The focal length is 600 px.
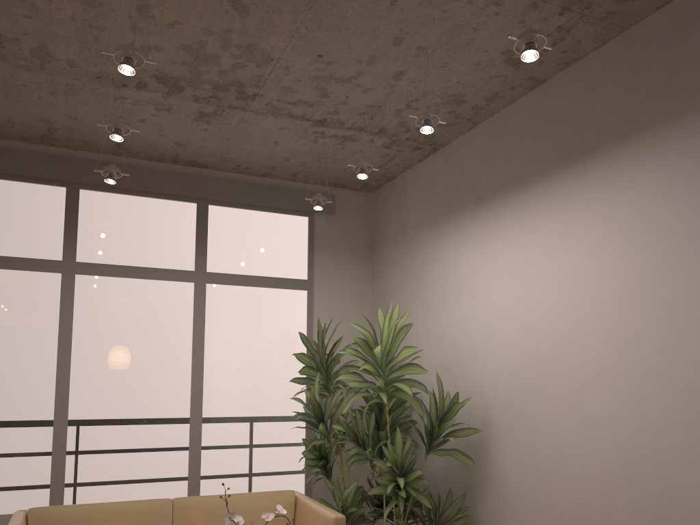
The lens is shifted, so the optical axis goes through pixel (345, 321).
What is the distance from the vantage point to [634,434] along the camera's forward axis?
298 centimetres

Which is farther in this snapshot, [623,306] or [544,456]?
[544,456]

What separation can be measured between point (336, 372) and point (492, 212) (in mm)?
1807

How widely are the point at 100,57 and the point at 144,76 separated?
0.28 metres

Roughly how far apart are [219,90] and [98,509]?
2.67 meters

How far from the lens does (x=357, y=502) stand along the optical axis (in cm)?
458

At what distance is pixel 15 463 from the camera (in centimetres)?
447

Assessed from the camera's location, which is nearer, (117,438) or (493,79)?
(493,79)

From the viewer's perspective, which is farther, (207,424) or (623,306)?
(207,424)

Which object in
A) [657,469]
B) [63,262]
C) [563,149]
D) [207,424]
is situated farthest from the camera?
[207,424]

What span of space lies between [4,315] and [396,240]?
126 inches

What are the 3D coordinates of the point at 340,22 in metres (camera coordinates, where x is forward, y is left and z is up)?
(3.09, 0.02, 1.53)

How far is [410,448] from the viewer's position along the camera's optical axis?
12.8 feet

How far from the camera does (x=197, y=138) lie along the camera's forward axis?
180 inches

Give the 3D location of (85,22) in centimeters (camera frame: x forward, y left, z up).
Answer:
(310, 134, 154)

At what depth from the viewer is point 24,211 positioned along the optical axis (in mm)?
4642

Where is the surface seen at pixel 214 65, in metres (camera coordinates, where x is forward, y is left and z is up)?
(3.52, 0.76, 1.49)

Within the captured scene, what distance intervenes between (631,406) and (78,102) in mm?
3830

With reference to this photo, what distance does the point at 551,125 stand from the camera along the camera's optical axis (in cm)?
362

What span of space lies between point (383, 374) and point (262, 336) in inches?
64.6

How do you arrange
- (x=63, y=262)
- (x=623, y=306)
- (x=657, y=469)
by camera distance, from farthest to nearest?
1. (x=63, y=262)
2. (x=623, y=306)
3. (x=657, y=469)

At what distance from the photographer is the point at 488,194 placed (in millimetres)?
4164

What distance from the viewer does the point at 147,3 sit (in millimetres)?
2939
